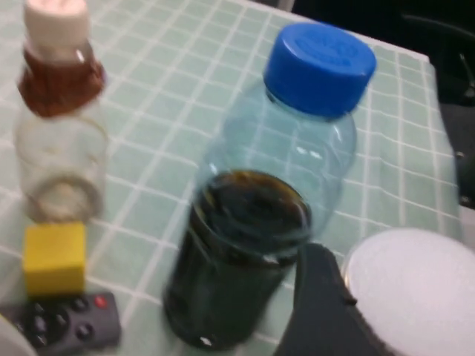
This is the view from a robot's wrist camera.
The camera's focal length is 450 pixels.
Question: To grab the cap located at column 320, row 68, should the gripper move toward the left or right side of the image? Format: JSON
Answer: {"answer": "right"}

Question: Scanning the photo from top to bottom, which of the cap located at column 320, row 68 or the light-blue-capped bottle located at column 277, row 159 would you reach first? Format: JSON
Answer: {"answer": "the cap"}

